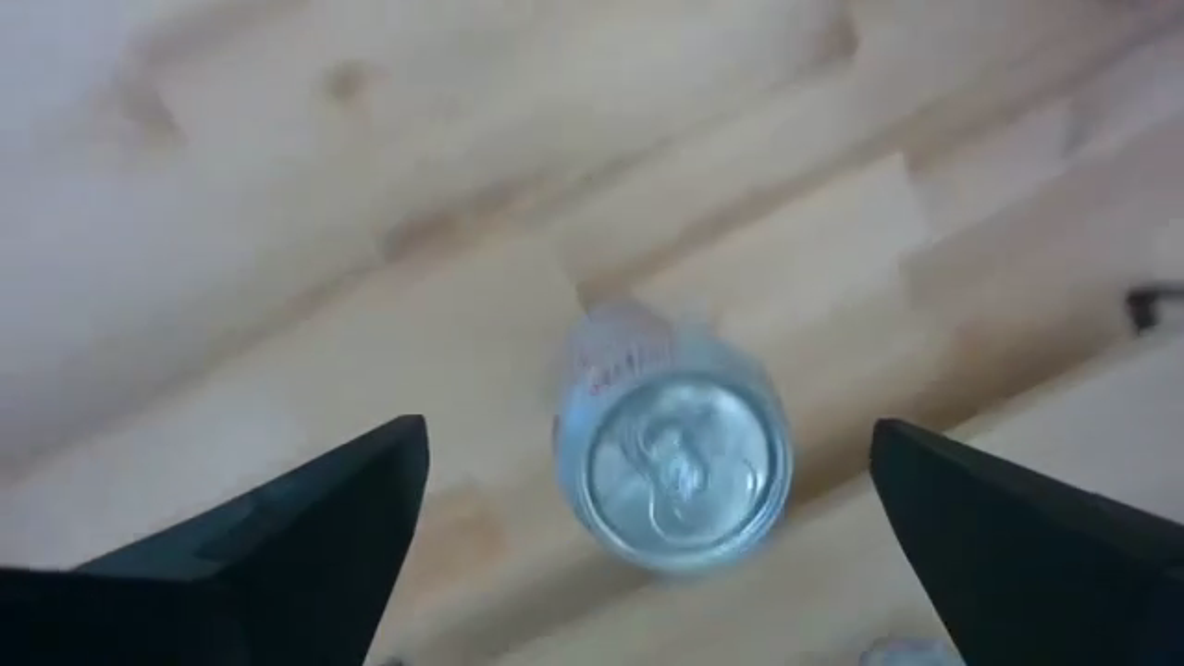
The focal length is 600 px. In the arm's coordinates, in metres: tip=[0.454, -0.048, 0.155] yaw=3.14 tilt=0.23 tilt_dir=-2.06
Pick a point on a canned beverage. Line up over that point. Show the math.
Canned beverage: pixel (672, 428)
Spot straight below the gripper: (622, 393)
Offset right in the image ≈ 0.012 m
Offset up in the image ≈ -0.009 m
Image right, in the arm's axes = (cos(yaw), sin(yaw)) = (cos(3.14), sin(3.14)) = (-1.000, 0.002)
Image up, in the arm's axes = (-sin(yaw), cos(yaw)) = (-0.002, -1.000)
Move = offset right * image right + offset up * image up = 0.012 * (-1.000, 0.002) + (-0.009) * (-0.002, -1.000) = (-0.012, 0.009) m
Goal = tip + move = (0.454, -0.048) + (-0.012, 0.009) = (0.442, -0.039) m
Distance to move = sqrt((-0.012)^2 + 0.009^2) = 0.015 m
Already lined up (within 0.02 m)? 0.015 < 0.02, so yes
